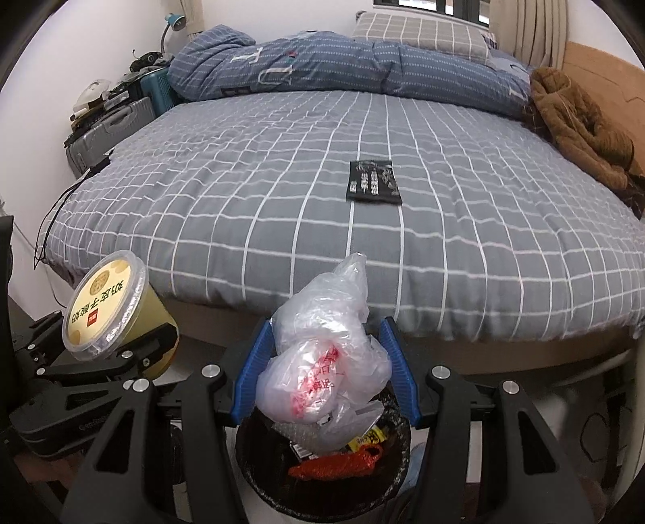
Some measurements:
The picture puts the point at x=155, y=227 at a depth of 0.260 m.
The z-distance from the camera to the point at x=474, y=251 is 0.219 m.
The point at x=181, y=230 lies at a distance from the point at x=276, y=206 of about 0.120 m.
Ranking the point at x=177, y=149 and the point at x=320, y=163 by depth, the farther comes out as the point at x=177, y=149.
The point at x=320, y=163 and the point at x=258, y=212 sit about 0.132 m from each other.
